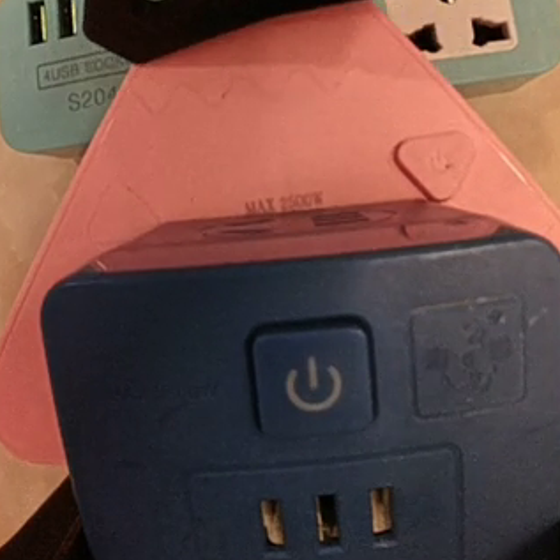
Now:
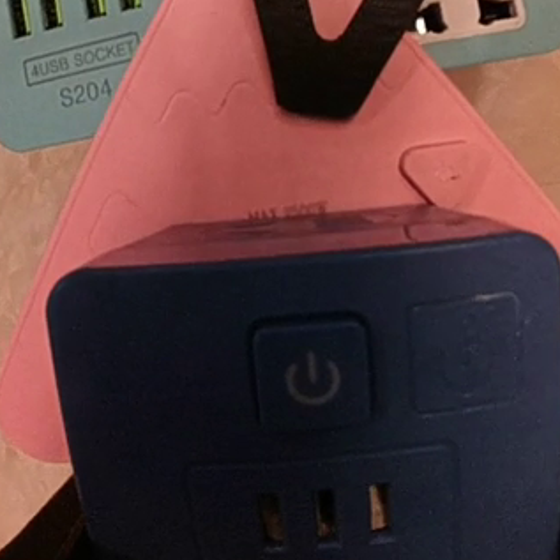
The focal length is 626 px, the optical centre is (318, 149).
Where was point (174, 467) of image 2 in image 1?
on the gripper
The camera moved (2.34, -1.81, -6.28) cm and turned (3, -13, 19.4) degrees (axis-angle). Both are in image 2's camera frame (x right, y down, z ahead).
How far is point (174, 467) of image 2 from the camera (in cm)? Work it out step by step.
Match in image 1: it moves with the camera, so can't triangulate
Depth ≈ 6.1 cm
